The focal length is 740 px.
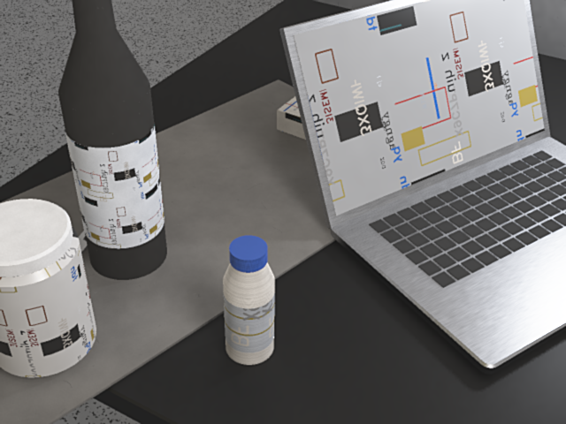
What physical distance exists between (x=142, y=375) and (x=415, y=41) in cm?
44.3

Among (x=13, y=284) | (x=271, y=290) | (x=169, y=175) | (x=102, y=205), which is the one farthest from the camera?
(x=169, y=175)

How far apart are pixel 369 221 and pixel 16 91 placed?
7.131 ft

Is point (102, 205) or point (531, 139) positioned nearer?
point (102, 205)

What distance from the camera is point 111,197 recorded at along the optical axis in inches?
25.47

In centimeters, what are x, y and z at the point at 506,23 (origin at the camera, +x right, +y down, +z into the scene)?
(25.7, -21.7, 85.0)

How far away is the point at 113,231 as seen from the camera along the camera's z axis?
0.67m

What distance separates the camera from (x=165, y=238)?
73.2 cm

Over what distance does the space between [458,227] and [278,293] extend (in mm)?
204

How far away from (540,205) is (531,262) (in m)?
0.10

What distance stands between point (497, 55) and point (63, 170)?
51.7 centimetres

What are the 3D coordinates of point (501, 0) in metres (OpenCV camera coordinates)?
(0.250, -0.242, 0.843)

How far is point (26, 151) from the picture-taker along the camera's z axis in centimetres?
232.4

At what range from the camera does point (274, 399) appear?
23.75 inches

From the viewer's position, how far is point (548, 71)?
1.07m

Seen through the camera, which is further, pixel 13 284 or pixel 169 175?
pixel 169 175

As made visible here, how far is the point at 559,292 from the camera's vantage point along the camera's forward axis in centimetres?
68.7

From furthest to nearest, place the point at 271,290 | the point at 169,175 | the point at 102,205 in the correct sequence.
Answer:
the point at 169,175
the point at 102,205
the point at 271,290

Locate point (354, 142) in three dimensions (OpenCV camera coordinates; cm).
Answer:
(7.3, -7.1, 76.1)

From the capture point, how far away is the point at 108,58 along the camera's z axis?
23.07 inches

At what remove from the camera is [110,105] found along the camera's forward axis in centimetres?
59.4

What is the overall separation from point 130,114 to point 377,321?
28.5cm
